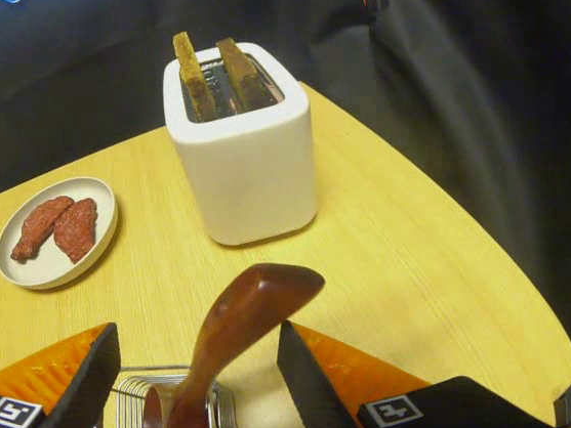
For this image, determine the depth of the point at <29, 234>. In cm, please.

Approximately 37.6 cm

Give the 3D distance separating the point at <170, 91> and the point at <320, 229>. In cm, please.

Approximately 23.4 cm

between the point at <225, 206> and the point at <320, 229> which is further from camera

The point at <320, 229>

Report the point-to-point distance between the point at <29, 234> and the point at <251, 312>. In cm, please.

Approximately 45.4 cm

